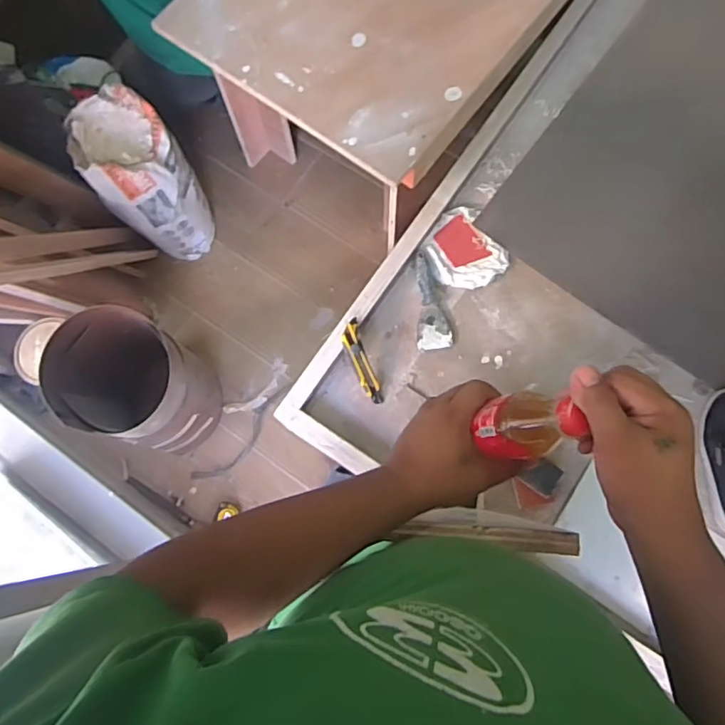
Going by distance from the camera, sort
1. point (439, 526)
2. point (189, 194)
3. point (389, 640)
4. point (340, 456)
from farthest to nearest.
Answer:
1. point (189, 194)
2. point (340, 456)
3. point (439, 526)
4. point (389, 640)

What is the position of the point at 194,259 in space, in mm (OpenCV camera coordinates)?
(-477, -292, 1608)

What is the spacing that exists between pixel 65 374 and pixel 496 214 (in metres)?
0.953

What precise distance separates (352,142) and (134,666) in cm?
98.6

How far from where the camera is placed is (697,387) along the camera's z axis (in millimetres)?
1104

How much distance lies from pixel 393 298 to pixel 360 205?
560mm

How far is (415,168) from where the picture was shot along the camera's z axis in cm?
108.3

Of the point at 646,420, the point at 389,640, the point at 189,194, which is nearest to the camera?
the point at 389,640

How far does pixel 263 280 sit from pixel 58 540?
0.815 metres

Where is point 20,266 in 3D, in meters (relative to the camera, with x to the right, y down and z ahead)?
(-0.671, -0.188, 1.114)

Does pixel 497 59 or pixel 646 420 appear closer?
pixel 646 420

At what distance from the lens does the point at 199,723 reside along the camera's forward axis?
207 mm

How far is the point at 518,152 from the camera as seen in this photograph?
1.243 m

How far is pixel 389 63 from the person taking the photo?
110.9 cm

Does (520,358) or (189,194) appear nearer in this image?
(520,358)

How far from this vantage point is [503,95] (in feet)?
4.249

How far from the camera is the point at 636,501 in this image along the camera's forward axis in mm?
375

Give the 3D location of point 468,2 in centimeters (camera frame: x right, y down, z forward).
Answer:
(21.4, -72.4, 114.2)

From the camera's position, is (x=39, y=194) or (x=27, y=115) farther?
(x=39, y=194)

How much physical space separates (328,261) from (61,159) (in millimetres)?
686

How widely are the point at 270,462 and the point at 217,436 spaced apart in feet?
0.506

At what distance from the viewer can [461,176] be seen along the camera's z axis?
1208 mm

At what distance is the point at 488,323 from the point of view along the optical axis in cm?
115.8
